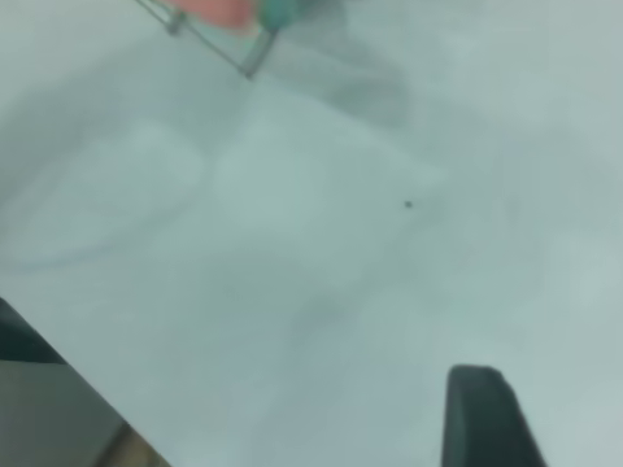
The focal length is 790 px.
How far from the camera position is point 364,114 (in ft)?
1.796

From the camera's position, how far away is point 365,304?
0.521 metres

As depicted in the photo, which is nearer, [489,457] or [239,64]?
[489,457]

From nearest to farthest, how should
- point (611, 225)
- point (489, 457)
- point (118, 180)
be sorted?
point (489, 457) < point (611, 225) < point (118, 180)

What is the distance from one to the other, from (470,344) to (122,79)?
353mm

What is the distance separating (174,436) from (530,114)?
324 millimetres

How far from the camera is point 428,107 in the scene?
529 millimetres

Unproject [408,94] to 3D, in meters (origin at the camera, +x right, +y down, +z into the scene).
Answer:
(0.065, -0.095, 0.537)

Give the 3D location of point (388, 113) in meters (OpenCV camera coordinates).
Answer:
(0.053, -0.082, 0.540)

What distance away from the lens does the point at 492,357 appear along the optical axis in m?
0.483

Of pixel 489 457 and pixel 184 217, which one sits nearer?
pixel 489 457

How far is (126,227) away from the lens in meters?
0.610

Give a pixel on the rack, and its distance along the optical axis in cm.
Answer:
[181, 25], 63.0 cm

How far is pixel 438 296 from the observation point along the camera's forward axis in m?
0.503

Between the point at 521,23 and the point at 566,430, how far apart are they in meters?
0.253

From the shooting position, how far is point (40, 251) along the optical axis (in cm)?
64.0

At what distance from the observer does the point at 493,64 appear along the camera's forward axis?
20.36 inches

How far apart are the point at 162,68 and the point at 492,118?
269 millimetres
